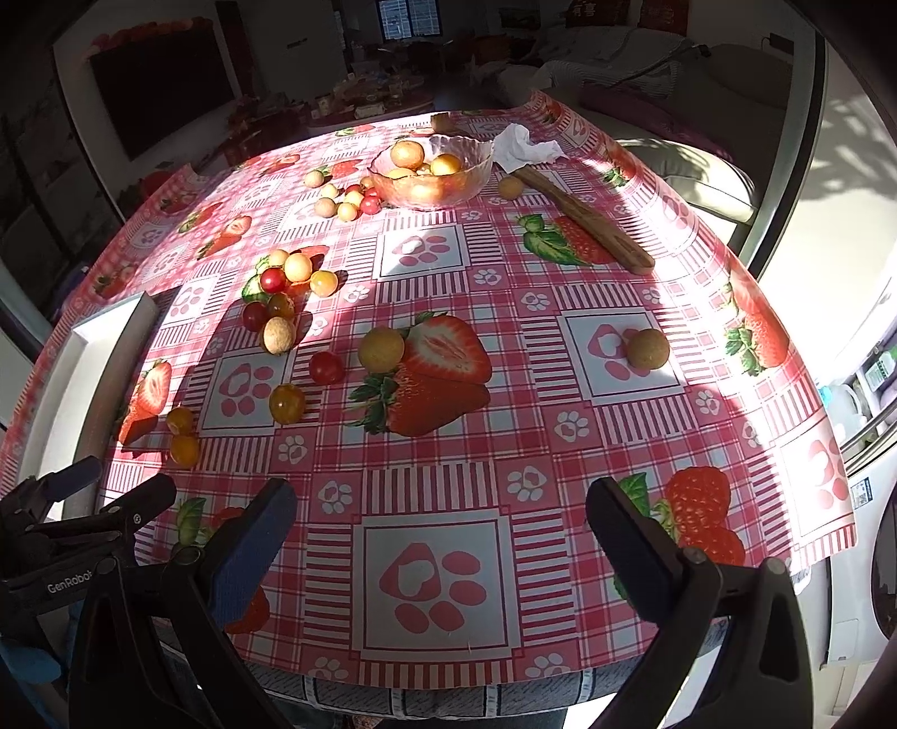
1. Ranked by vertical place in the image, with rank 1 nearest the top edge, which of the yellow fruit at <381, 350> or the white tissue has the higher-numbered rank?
the yellow fruit
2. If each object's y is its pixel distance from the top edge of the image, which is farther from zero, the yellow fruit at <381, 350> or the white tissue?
the yellow fruit
